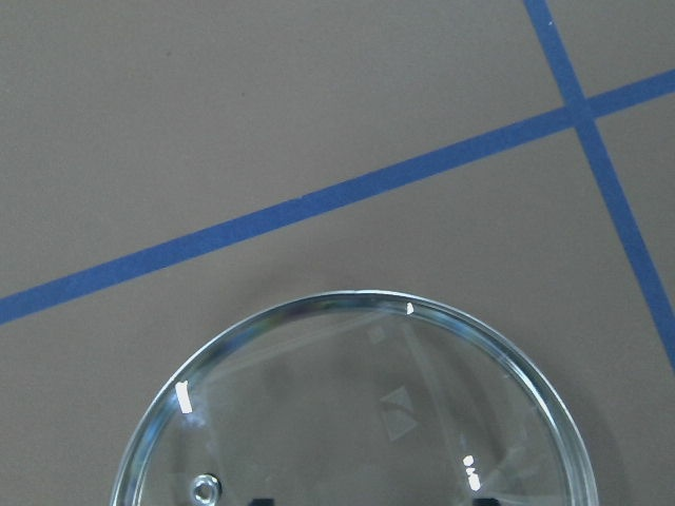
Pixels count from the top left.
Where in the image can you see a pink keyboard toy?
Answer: I don't see any pink keyboard toy in this image.
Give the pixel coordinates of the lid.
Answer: <349, 422>
